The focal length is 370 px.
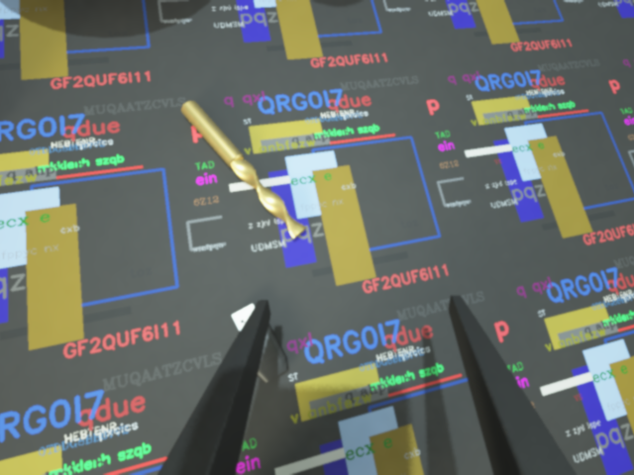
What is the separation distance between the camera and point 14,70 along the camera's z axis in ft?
0.76

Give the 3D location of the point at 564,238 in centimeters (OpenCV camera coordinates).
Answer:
(16.3, 0.1, 22.5)

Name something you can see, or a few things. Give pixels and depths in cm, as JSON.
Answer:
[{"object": "plug", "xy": [271, 349], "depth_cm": 19.0}]

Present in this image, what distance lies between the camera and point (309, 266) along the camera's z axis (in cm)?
21.2

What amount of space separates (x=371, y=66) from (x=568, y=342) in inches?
8.61

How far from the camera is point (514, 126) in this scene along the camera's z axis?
0.24 meters

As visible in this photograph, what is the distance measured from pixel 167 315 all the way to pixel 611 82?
1.148 feet

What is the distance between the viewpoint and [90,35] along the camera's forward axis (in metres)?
0.24

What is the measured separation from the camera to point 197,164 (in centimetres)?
22.4

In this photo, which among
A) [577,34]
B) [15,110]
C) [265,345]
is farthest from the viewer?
[577,34]

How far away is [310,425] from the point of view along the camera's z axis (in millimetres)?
190

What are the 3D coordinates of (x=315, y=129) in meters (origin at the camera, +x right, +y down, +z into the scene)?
(0.000, -0.069, 0.234)

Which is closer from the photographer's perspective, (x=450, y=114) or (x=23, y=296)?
(x=23, y=296)

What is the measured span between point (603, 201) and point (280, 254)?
0.22 meters

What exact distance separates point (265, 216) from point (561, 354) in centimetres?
19.5

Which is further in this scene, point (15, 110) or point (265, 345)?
point (15, 110)

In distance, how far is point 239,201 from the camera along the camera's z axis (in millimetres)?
219

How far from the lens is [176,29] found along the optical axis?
247 millimetres
